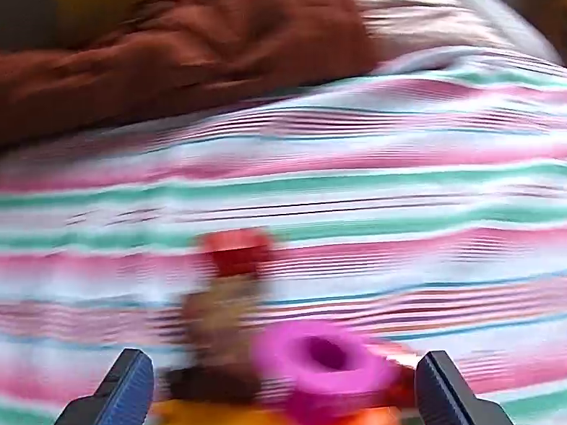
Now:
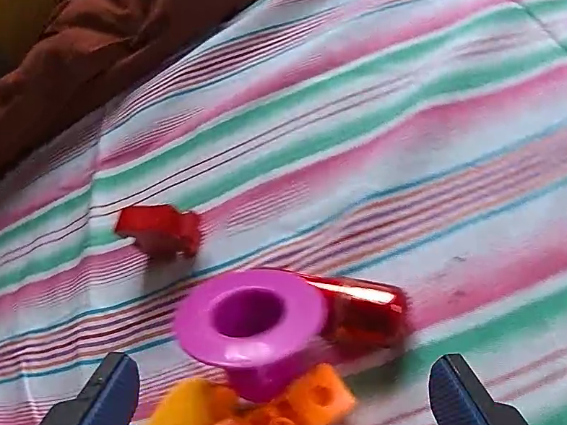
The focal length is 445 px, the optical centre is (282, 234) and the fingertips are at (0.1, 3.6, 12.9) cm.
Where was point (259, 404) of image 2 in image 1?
out of view
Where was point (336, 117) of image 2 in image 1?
[405, 209]
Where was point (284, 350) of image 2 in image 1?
[341, 393]
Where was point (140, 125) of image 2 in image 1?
[224, 150]
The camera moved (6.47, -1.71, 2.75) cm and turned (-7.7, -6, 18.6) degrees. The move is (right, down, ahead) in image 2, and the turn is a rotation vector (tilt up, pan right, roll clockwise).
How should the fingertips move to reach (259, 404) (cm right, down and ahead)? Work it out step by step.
Match in image 1: out of view, so can't triangulate
Depth by eye ≈ 15.6 cm
Right of the camera ≈ -0.9 cm
Down from the camera ≈ 6.3 cm
Offset = (right, down, depth) − fingertips = (-0.9, 6.3, 15.6) − (0.1, 3.6, 12.9) = (-1.0, 2.7, 2.7) cm
Between the fingers? no
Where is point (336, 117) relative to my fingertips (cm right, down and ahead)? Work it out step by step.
Match in image 1: (405, 209)
Lens distortion: small
With the camera's turn undone = (405, 209) rotated by (7.7, 6, -18.6) degrees = (434, 99)
Parallax in x = 434 − 336 = 98 px
Pixels from centre = 434 − 282 = 152 px
Depth = (focal length × move right − pixels from centre × move ahead) / parallax = (445 × 6.47 − 152 × 2.75) / 98 = (2879.15 − 418) / 98 = 2461.15 / 98 = 25.1 cm
Right of the camera ≈ 3.1 cm
Down from the camera ≈ -6.8 cm
Offset = (right, down, depth) − fingertips = (3.1, -6.8, 25.1) − (0.1, 3.6, 12.9) = (3.0, -10.4, 12.2) cm
Between the fingers? no
